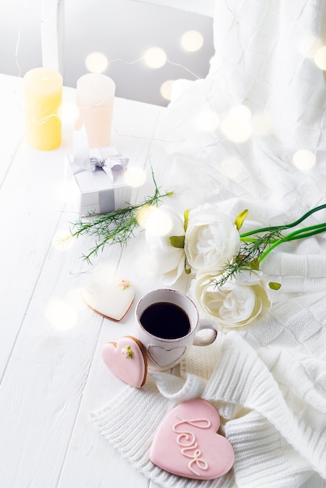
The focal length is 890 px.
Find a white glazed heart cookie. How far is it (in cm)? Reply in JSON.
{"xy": [110, 297], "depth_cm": 128.4}
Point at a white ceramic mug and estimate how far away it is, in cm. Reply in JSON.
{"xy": [161, 328], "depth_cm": 118.4}
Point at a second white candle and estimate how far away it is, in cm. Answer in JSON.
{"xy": [95, 107], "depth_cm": 144.8}
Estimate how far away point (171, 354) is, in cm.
117.2
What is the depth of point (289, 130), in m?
1.422
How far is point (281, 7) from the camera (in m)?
1.350
